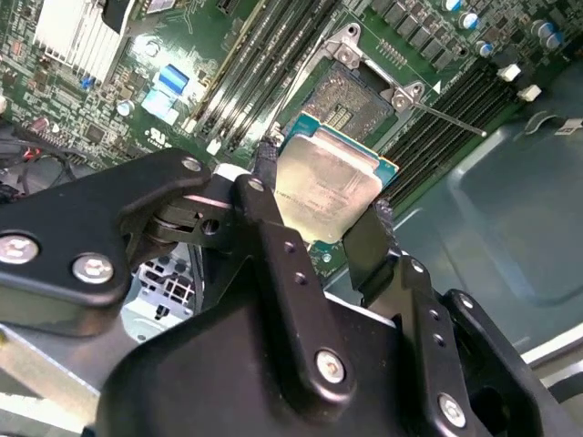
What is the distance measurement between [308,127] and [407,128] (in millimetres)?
135

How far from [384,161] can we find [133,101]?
18.4 centimetres

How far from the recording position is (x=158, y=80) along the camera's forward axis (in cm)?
23.4

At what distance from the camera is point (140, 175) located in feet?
0.293

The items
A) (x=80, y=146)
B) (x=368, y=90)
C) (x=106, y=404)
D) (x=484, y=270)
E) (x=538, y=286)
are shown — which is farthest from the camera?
(x=80, y=146)

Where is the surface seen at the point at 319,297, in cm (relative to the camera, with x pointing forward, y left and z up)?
(7.6, -0.6, -1.7)

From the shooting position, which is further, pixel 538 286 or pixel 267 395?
pixel 538 286

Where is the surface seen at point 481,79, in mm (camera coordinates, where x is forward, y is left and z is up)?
(225, -120, 86)

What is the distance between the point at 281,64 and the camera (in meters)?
0.225

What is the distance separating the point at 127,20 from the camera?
15.5 cm

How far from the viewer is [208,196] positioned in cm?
10.4

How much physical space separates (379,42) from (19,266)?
0.219m

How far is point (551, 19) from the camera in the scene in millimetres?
206

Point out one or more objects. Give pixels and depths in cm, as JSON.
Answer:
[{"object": "cpu", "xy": [328, 186], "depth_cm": 14.3}, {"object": "socket", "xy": [351, 91], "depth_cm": 23.3}, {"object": "thin locking lever", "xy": [446, 116], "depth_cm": 23.9}]

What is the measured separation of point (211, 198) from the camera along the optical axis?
103 mm

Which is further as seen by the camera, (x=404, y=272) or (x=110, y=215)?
(x=404, y=272)

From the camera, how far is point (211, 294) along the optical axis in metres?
0.098

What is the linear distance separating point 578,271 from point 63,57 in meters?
0.304
